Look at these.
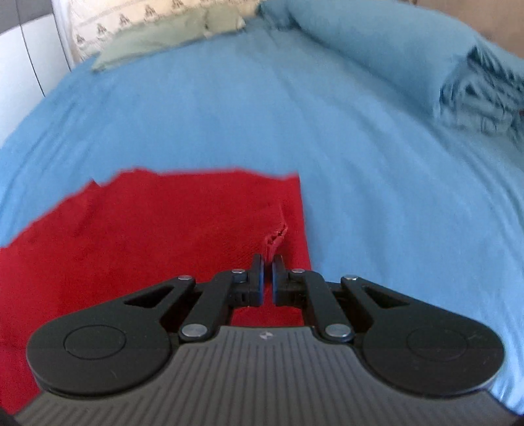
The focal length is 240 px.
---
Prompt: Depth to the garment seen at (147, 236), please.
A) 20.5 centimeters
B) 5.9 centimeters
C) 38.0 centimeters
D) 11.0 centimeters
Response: A

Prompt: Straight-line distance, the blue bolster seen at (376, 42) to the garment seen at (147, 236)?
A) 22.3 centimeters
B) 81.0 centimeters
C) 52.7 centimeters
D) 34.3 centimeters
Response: C

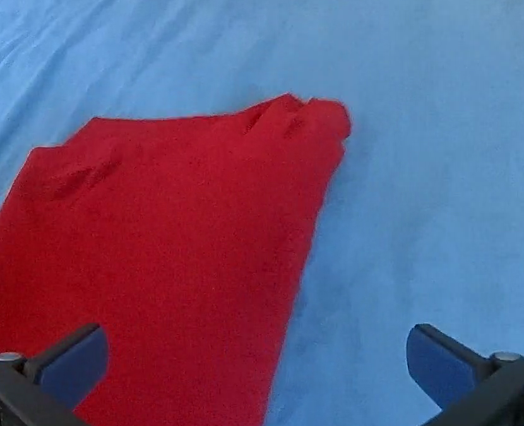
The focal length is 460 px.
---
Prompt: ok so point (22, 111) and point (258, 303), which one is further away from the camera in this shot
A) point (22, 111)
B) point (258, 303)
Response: A

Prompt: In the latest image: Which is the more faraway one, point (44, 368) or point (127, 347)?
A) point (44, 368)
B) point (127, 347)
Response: B

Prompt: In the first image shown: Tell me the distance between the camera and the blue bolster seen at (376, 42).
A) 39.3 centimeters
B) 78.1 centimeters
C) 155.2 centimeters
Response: A

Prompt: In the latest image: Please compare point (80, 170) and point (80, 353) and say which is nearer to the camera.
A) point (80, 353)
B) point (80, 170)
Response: A

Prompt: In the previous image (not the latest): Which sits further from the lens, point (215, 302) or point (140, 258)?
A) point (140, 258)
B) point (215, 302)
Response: A

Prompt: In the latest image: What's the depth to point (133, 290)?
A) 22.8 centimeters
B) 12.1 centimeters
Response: A

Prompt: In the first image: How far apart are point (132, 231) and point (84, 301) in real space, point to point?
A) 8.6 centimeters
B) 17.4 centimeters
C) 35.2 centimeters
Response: A

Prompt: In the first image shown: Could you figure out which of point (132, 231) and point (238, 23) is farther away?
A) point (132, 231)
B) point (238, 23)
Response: B

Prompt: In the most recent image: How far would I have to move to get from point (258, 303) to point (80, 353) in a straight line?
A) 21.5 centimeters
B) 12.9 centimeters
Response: B

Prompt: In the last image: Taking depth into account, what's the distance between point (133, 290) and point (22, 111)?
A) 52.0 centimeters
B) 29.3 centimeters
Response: B

